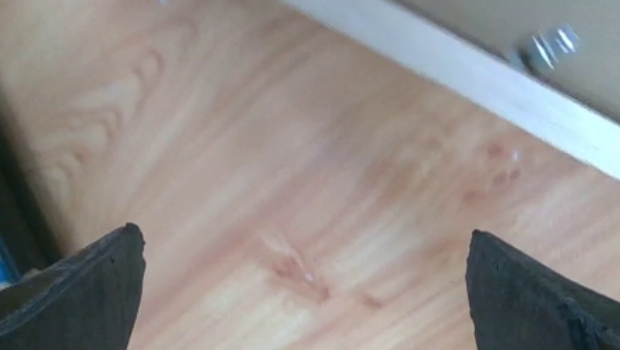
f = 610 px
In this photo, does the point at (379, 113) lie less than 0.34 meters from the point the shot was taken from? Yes.
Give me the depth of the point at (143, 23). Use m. 0.215
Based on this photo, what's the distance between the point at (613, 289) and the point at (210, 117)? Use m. 0.162
